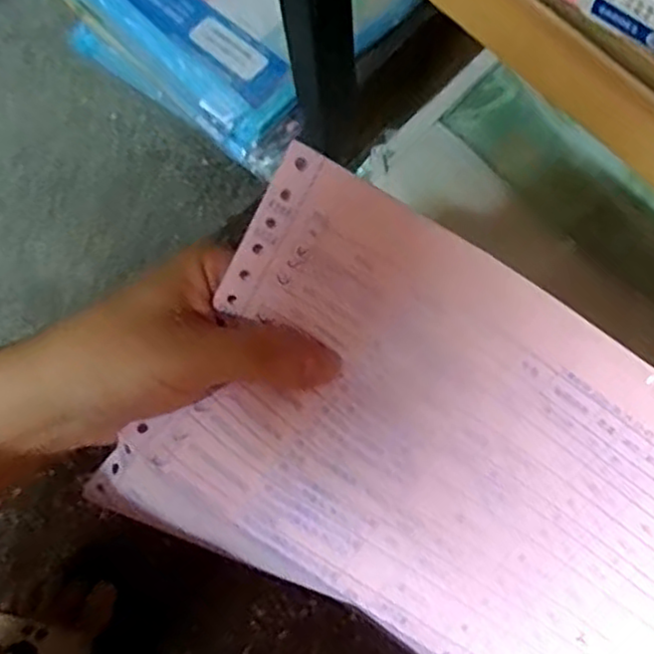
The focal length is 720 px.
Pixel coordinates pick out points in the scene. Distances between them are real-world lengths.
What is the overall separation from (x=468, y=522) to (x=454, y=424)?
4.0cm

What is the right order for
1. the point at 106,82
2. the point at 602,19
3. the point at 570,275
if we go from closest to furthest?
the point at 602,19, the point at 570,275, the point at 106,82

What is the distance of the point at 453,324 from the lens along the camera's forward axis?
0.248 metres

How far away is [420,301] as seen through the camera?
0.817 feet

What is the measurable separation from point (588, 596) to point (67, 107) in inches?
30.62

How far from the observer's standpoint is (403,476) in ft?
0.874

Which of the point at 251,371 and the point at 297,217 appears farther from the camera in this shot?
the point at 251,371

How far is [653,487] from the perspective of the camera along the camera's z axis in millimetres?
247

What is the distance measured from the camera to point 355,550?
0.275 m

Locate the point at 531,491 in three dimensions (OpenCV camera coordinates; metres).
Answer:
(0.076, 0.060, 0.262)

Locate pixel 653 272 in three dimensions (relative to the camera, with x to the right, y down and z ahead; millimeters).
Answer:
(259, -43, 546)

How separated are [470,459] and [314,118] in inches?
11.28

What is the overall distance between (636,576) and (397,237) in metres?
0.154

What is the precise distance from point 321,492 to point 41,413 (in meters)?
0.104

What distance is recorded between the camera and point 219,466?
0.899 feet

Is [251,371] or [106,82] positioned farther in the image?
[106,82]

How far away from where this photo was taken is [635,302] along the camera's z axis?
547 millimetres

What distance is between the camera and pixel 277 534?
0.908ft

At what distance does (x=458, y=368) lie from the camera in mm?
251

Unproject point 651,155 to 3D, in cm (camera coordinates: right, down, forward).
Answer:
(14.4, -7.6, 30.3)

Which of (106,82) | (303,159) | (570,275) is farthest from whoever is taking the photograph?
(106,82)

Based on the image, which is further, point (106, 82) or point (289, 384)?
point (106, 82)

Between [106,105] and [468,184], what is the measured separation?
1.523 ft
